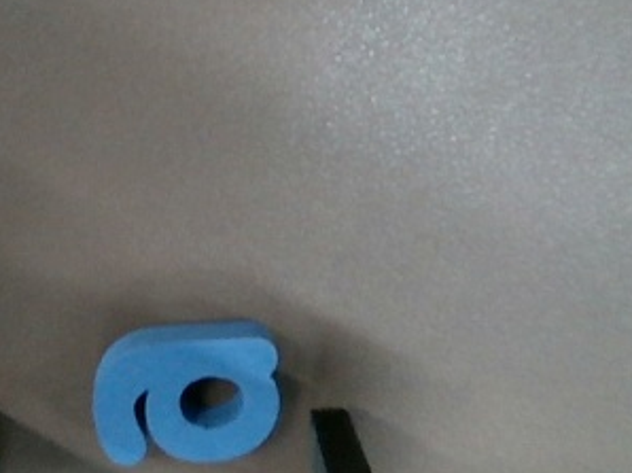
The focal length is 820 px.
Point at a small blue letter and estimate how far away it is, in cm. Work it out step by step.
Location: (153, 363)
Opposite edges: (93, 397), (277, 388)
Size in the image = sqrt((277 - 93)**2 + (397 - 388)**2) = 184 px
True size ~ 3.2 cm
Depth = focal length * true size / size in the image = 820 * 3.2 / 184 = 14.3 cm
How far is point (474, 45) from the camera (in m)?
0.141
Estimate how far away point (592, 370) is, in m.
0.153
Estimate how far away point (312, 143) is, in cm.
14.4
